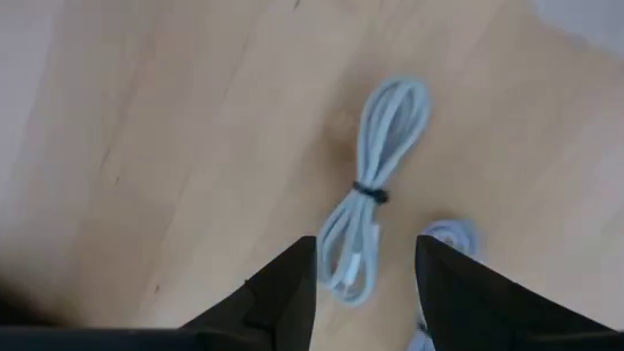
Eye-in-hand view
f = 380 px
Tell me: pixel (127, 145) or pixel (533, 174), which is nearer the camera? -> pixel (533, 174)
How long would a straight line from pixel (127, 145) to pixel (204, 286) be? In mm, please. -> ~87 millimeters
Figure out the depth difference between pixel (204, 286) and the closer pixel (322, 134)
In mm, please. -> ~28 millimeters
